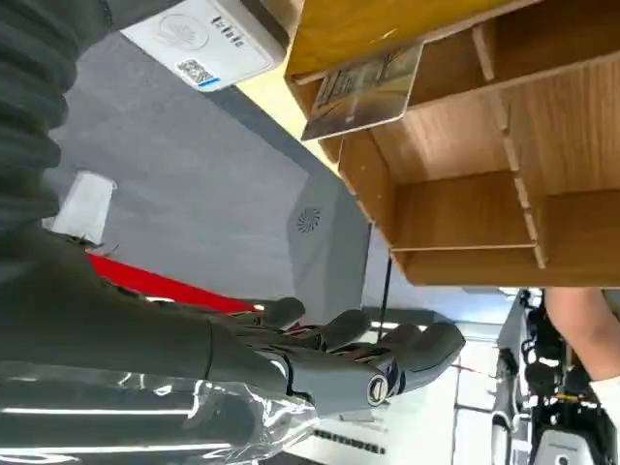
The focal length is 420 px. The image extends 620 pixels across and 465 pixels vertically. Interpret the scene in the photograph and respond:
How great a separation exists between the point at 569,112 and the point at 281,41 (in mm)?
175

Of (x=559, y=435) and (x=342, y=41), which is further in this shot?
(x=559, y=435)

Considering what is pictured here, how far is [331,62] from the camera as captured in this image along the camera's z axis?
205 mm

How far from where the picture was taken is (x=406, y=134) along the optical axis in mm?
271

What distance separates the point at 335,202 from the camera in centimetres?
129.1

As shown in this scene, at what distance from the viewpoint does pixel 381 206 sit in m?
0.289

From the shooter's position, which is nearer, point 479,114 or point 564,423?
point 479,114

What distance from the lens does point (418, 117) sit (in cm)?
25.7

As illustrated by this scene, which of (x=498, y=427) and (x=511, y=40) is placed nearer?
(x=511, y=40)

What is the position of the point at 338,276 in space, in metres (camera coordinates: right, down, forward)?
(0.089, 0.134, 1.269)

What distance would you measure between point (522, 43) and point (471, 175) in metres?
0.108

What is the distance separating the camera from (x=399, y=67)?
0.176 meters

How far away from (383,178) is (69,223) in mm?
2864

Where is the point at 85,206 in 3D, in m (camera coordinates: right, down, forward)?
(-1.416, -0.162, 2.745)

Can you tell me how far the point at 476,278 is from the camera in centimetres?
26.9

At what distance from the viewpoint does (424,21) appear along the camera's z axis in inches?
6.87

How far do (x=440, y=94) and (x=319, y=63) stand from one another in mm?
63
